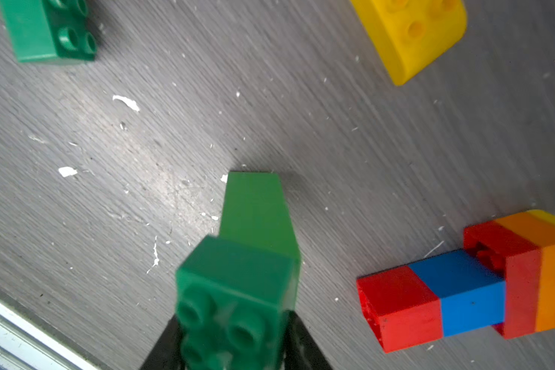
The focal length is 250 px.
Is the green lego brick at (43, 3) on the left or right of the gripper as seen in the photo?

Left, I think.

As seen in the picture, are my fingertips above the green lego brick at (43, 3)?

No.

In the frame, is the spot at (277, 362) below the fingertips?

Yes.

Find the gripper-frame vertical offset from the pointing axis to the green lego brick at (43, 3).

Move 10.2cm up.

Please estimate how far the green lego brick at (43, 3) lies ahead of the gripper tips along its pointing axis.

6.1cm.

